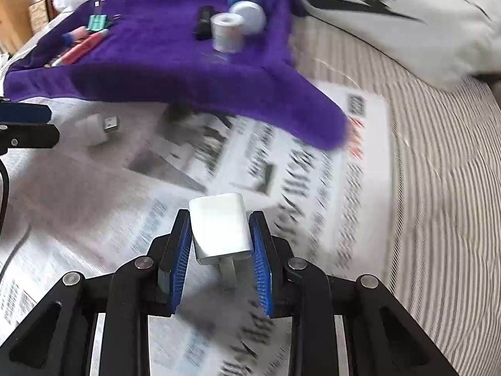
What's the actual width across the white plug-like block at (221,233)? Reply in plain English. Answer: Around 2.4 centimeters across.
Depth estimate for the white plug-like block at (221,233), please. Reply in plain English. Answer: About 9.9 centimeters from the camera.
What's the length of the vector from the white plug-like block at (221,233) to the newspaper at (88,210)? Reply in plain English. Answer: ~9.9 centimeters
